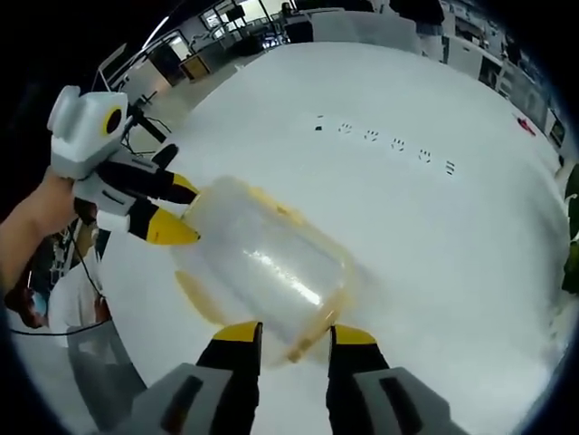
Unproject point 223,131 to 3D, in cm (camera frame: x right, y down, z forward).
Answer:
(-14.2, -21.4, 34.9)

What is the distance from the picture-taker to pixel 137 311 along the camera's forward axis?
0.263 meters

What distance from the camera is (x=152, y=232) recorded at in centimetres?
12.7

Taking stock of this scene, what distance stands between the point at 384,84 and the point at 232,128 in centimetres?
34.2

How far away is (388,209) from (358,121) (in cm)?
16.3

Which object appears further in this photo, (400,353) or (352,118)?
(352,118)

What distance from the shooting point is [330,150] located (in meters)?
0.249

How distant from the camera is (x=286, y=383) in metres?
0.163

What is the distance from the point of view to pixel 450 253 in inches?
6.24

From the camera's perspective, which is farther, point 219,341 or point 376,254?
point 376,254

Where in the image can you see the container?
(266, 264)

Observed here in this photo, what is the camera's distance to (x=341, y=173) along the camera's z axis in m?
0.232

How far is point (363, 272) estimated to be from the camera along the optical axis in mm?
185

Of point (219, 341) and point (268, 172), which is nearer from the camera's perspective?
point (219, 341)

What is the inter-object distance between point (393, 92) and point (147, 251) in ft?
1.931

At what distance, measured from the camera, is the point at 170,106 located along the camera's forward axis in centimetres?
248.9

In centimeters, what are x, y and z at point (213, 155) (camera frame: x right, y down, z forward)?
(-14.8, -14.8, 32.6)

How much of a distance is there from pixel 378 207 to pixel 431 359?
188 millimetres
